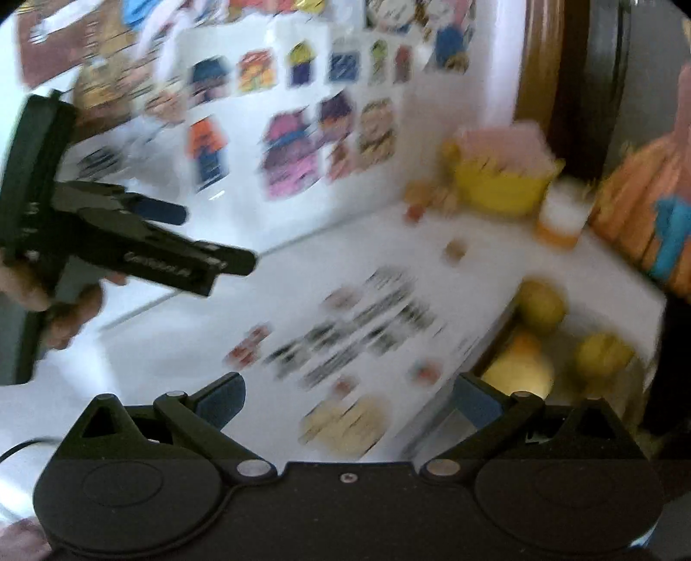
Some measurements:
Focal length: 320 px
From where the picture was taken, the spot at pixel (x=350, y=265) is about 0.414 meters away.
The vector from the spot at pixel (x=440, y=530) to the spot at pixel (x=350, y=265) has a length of 0.383 meters.
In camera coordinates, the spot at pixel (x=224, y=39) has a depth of 0.224 meters.
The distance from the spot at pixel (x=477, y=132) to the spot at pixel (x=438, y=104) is 0.083 meters.
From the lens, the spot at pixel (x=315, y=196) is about 0.411 meters away.
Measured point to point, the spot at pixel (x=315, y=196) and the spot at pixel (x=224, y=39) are 0.235 meters apart.
